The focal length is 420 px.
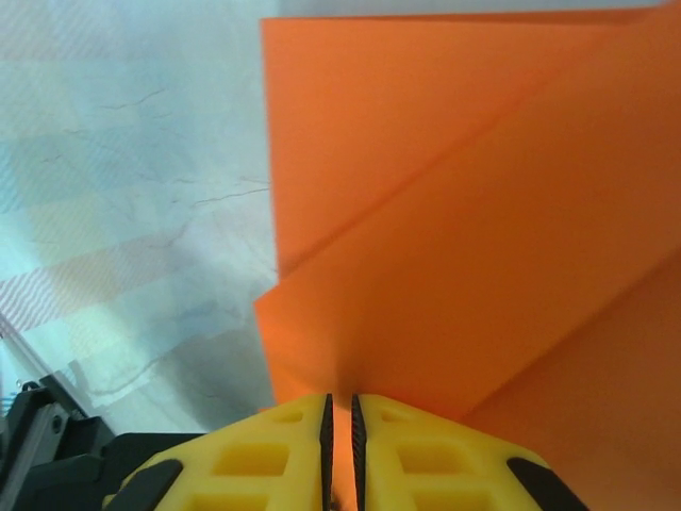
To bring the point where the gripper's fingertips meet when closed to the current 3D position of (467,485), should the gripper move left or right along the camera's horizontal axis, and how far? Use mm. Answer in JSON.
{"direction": "right", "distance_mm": 16}

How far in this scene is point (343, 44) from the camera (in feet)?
0.24

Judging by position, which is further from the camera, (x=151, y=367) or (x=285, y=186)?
(x=151, y=367)

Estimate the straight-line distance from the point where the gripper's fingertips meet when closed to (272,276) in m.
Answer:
0.04

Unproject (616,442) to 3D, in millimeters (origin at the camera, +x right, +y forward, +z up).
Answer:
(47, 69, -31)

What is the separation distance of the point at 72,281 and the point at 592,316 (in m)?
0.27

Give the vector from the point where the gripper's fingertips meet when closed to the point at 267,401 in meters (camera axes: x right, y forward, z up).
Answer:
(-0.025, 0.049, -0.014)

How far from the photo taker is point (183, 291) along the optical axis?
15.4 centimetres

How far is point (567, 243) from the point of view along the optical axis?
6.3 centimetres

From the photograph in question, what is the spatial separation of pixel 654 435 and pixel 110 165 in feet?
0.58

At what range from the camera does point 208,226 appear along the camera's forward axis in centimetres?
12.8

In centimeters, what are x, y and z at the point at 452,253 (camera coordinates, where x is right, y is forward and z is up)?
(2.1, 7.4, 0.1)

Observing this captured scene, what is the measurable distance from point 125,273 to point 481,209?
0.17 meters

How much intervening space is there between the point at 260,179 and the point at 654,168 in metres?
0.08

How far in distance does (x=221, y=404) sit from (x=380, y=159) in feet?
0.42

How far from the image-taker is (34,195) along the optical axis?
23.8cm

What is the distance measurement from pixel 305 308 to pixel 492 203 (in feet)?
0.16

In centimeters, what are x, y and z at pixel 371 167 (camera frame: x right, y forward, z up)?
(0.7, 8.0, 1.7)

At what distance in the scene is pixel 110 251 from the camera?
19.0 centimetres

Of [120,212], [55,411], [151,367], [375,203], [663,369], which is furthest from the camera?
[151,367]

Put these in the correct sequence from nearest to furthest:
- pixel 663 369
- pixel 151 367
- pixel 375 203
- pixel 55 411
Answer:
pixel 663 369
pixel 375 203
pixel 55 411
pixel 151 367

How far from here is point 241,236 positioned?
4.65 inches

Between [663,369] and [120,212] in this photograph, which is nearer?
[663,369]

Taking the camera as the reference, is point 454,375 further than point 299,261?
No

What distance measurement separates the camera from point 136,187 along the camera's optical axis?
150 mm

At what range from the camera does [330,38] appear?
0.08 m

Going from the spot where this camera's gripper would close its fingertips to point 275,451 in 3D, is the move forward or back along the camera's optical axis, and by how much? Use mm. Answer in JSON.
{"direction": "back", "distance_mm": 25}
